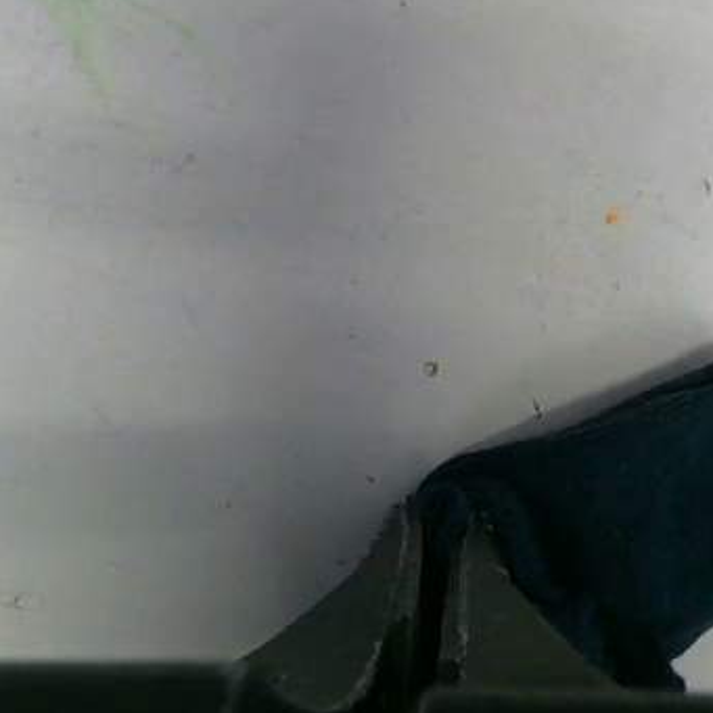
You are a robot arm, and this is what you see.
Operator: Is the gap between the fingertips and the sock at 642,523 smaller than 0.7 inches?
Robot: No
